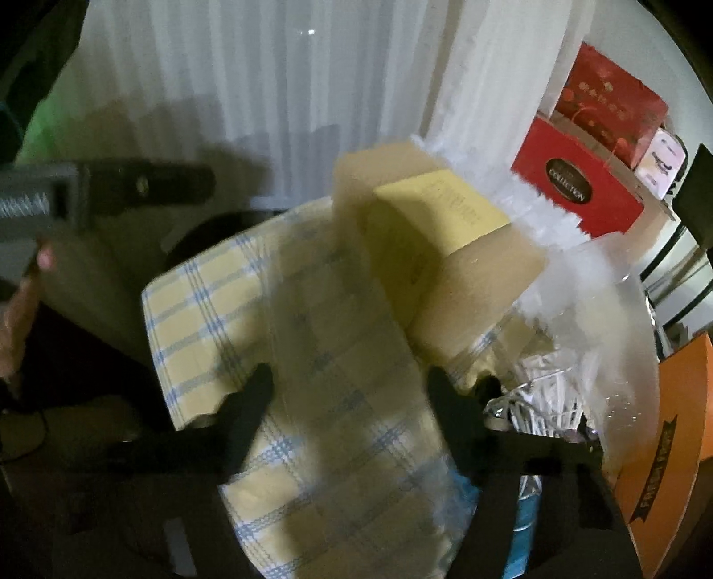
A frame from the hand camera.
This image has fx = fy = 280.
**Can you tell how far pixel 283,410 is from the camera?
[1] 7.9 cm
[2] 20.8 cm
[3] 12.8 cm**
[3]

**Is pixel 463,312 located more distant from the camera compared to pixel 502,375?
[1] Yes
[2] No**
[2]

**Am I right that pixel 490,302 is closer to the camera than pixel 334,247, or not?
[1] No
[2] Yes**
[2]

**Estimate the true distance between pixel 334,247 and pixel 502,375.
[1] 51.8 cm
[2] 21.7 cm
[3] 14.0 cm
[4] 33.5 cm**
[3]

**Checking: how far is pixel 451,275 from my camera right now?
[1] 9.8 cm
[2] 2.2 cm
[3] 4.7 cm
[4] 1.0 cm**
[1]

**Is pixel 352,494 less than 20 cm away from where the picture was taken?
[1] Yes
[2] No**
[1]

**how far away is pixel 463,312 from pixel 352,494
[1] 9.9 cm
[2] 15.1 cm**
[1]

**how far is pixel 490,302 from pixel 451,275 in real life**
2.0 cm

